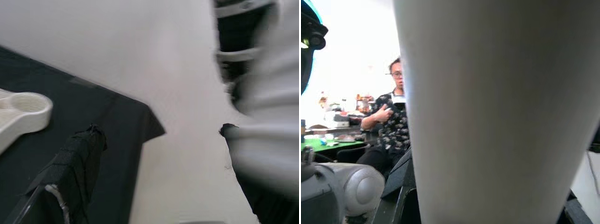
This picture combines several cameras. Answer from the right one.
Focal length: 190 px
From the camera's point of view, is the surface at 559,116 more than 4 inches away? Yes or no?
No.
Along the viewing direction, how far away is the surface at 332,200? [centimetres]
About 22.7 centimetres.
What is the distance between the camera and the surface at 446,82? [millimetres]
About 44 millimetres.
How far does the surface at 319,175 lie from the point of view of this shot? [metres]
About 0.232 metres.
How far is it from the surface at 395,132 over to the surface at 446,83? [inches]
About 51.1 inches.
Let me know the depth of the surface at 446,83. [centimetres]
About 4.4 centimetres.
